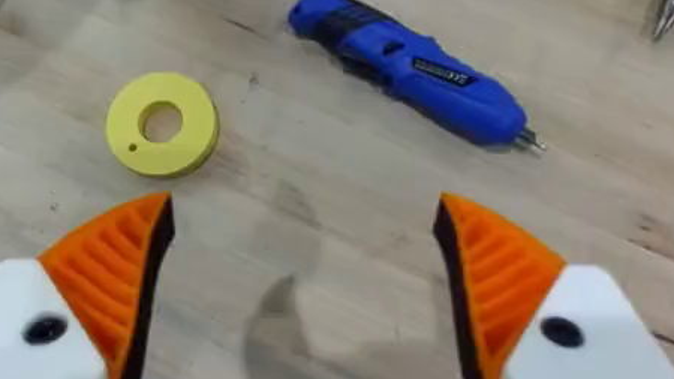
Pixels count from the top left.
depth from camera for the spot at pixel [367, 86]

roughly 18.5 in

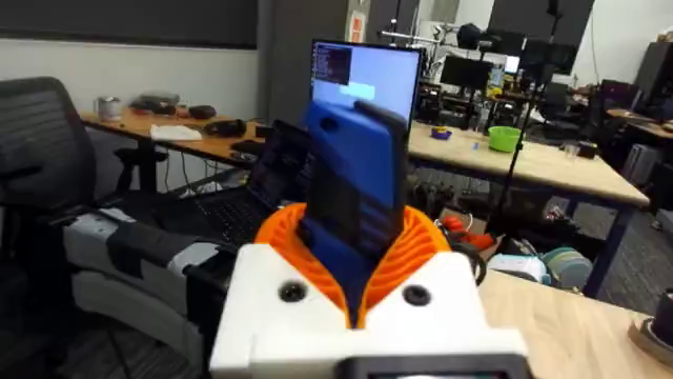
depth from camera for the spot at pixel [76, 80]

roughly 75.0 in

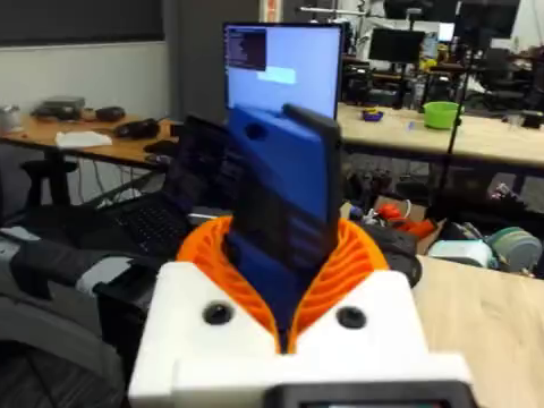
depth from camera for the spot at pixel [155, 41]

roughly 121.4 in

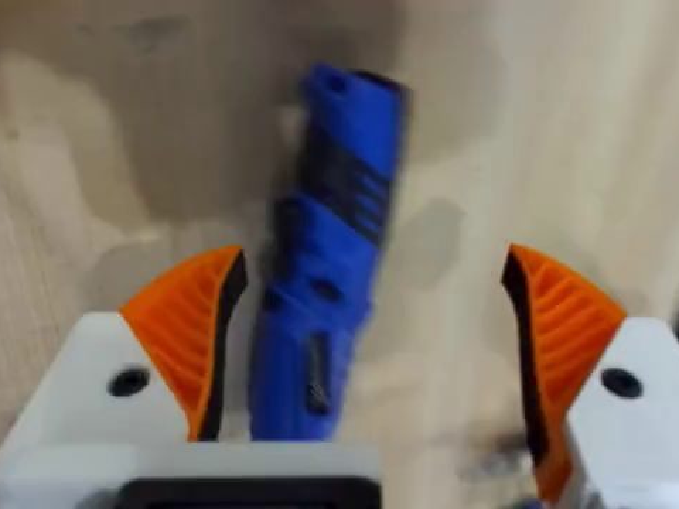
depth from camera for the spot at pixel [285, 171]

roughly 9.2 in

